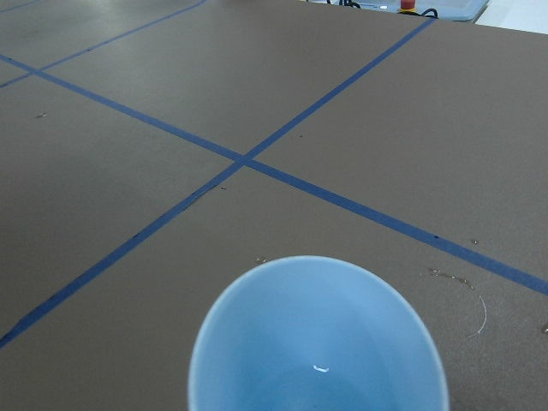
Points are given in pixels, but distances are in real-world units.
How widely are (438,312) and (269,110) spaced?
0.859 ft

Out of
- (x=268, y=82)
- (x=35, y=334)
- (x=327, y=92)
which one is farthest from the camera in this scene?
(x=268, y=82)

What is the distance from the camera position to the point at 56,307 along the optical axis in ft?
0.816

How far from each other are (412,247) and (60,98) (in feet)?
1.453

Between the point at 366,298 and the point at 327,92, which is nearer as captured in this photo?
the point at 366,298

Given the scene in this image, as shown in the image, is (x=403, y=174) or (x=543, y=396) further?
(x=403, y=174)

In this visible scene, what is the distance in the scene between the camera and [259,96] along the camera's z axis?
43.2 cm

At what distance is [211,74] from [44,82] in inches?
8.99

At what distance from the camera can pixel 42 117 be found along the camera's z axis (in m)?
0.445

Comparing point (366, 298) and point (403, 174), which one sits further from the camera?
point (403, 174)

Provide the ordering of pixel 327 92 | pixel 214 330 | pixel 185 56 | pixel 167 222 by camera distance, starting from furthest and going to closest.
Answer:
pixel 185 56 → pixel 327 92 → pixel 167 222 → pixel 214 330

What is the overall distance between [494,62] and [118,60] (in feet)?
1.569

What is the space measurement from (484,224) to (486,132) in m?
0.118

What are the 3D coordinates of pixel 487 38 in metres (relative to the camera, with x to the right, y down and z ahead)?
(0.264, -0.205, 0.487)

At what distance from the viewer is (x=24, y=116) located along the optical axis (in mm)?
451

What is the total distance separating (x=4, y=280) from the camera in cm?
27.0

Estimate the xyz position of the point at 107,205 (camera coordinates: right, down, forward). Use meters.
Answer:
(-0.135, 0.001, 0.319)

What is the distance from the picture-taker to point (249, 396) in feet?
0.563

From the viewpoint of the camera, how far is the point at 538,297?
0.223m

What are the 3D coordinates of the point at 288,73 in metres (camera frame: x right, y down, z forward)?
(0.018, -0.155, 0.469)

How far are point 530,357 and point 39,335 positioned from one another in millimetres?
272

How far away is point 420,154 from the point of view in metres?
0.330

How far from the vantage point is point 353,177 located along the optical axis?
31.5 cm
